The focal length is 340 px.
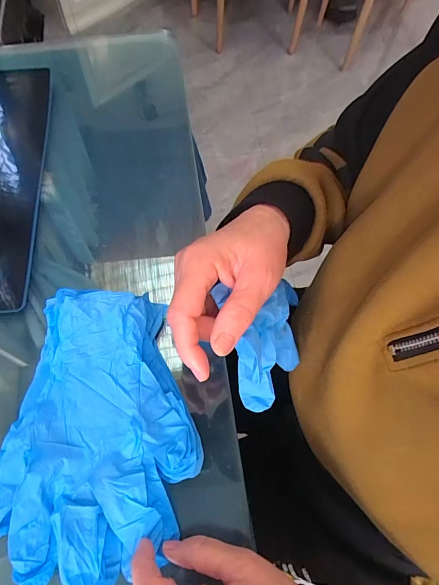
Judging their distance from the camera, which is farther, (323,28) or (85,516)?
(323,28)

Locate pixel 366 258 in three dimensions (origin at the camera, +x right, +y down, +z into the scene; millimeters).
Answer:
(108, -23, 274)

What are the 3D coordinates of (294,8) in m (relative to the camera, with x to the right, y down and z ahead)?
(0.317, -1.251, 1.748)

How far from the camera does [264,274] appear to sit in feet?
0.77

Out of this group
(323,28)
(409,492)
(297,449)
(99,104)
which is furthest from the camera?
(99,104)

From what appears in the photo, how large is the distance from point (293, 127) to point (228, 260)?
147.3 cm

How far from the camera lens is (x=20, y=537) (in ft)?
0.71

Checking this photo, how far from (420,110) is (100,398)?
11.93 inches

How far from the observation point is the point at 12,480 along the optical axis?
0.755ft

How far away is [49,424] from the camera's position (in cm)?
25.4

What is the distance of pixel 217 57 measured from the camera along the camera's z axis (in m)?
1.67

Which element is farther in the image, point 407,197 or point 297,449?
point 297,449

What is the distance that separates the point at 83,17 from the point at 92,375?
1995mm

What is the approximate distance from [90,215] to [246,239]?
2041mm

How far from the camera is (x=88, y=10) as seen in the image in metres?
1.68

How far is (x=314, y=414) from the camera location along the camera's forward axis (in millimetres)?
286

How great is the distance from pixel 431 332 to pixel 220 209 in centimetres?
113.0

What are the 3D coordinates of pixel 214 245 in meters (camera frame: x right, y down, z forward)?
(-0.005, -0.030, 0.236)

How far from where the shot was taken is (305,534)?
39.8 cm

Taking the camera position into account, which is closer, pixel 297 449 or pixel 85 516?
pixel 85 516

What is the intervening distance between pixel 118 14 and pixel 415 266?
225.5cm

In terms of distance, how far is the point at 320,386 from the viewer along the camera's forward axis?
10.97 inches

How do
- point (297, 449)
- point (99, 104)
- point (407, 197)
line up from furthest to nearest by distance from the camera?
point (99, 104)
point (297, 449)
point (407, 197)
